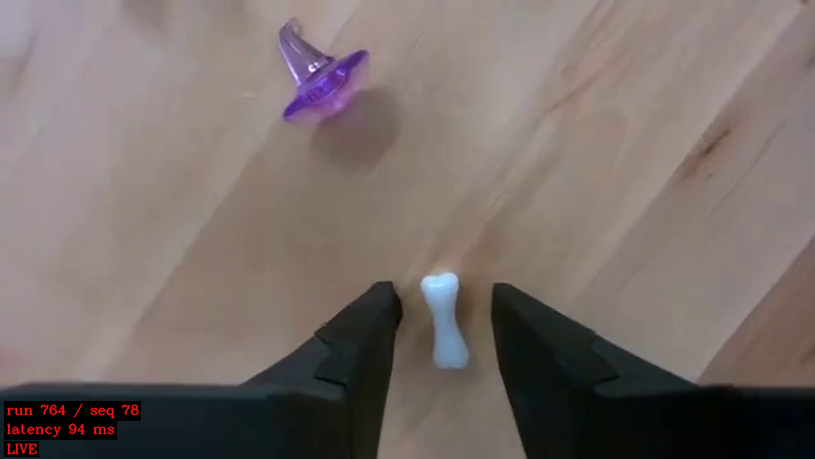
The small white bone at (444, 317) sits 91 millimetres from the camera.
